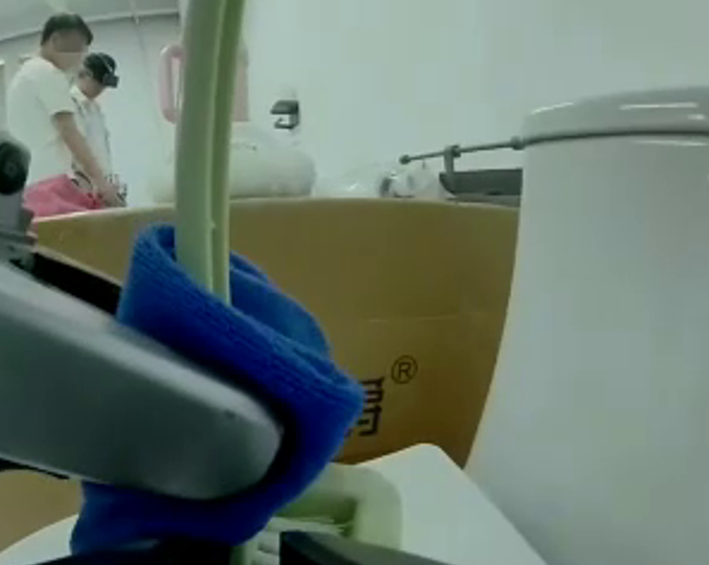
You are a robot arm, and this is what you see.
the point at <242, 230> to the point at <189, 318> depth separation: 256 mm
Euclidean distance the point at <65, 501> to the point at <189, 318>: 443 mm
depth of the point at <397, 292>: 403 mm
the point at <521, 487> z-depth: 279 mm
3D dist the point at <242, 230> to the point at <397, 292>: 177 mm
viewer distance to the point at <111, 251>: 275 mm
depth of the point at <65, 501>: 277 mm
